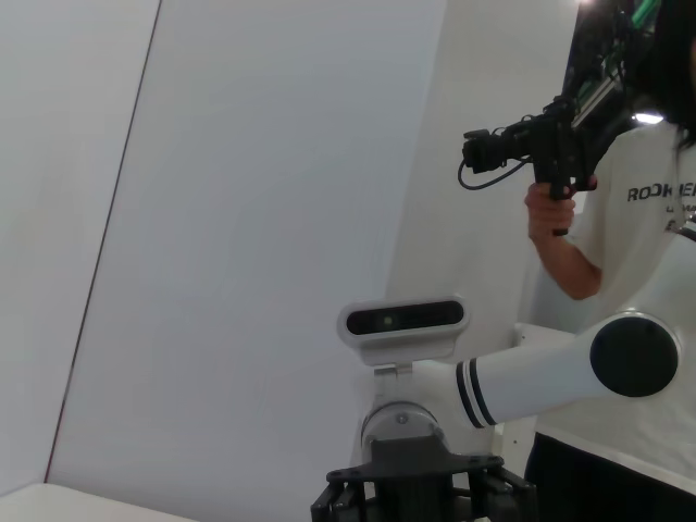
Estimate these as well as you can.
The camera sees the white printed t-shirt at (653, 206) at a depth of 41in.
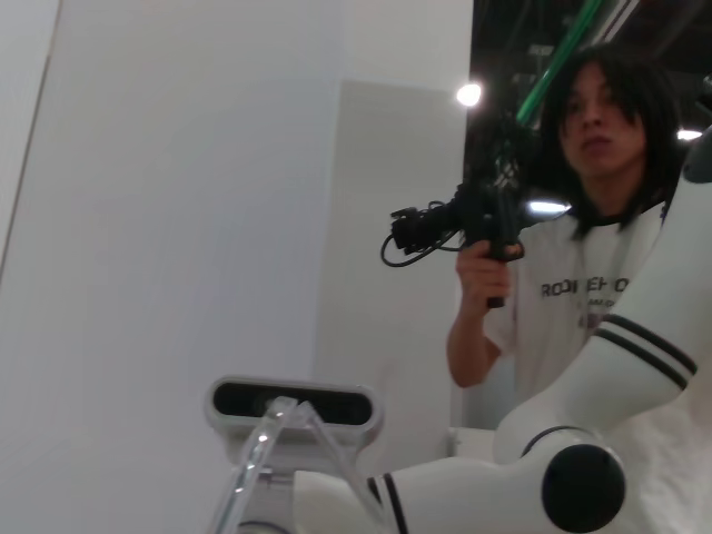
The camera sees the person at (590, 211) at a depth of 45in.
